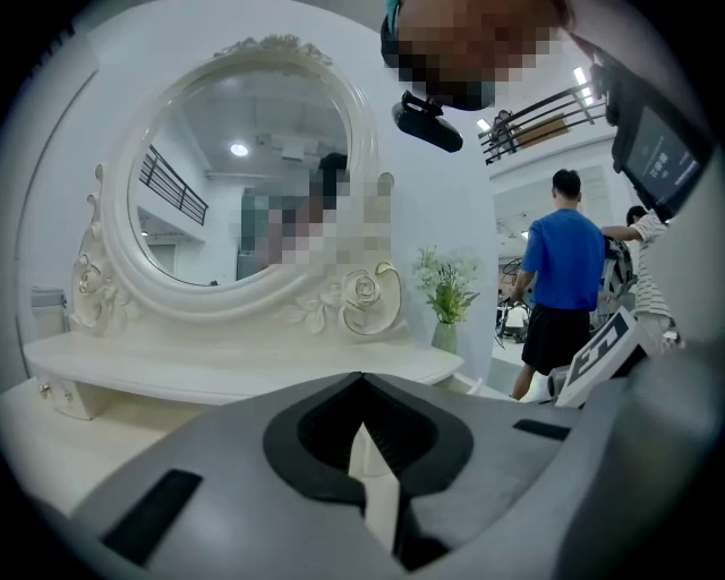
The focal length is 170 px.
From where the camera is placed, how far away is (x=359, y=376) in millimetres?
99

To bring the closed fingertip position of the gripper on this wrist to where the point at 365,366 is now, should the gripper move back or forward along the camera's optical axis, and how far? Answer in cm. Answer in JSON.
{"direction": "forward", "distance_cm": 9.6}

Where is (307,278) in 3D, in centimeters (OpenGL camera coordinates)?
(-8.0, 1.7, -24.6)

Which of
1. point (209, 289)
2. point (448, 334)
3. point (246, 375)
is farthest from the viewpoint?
point (448, 334)

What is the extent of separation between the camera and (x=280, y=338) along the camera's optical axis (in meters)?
0.24

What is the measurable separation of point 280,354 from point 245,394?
109mm

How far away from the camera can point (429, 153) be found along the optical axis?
0.40 metres

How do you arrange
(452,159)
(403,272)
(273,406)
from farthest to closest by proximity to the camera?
(452,159), (403,272), (273,406)

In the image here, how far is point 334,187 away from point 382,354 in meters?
0.28

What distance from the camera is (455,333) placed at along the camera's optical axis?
0.32m

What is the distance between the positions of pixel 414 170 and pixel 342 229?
0.925 ft

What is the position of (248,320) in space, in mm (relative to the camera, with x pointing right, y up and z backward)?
(-166, -45, -222)

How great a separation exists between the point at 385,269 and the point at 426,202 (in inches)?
9.32

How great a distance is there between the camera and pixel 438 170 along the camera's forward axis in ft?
1.36

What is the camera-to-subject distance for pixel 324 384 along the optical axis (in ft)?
0.29

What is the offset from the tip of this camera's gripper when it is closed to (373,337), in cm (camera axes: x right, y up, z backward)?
(1.3, -3.3, -19.0)

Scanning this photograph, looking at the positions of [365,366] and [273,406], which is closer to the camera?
[273,406]

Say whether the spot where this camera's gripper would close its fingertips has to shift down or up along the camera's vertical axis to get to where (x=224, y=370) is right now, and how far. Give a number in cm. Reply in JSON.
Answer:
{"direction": "down", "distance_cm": 4.8}

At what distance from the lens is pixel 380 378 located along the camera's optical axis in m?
0.10

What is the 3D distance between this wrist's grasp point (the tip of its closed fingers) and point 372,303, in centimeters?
17.6

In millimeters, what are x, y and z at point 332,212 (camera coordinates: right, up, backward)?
(-46, 123, -256)

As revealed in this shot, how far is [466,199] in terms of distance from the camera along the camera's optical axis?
1.580ft

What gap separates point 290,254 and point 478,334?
0.65m

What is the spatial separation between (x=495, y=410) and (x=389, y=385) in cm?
5.5

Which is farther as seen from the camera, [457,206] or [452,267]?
[457,206]

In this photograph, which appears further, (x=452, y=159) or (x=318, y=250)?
(x=452, y=159)

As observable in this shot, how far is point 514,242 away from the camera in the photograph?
3.62 meters
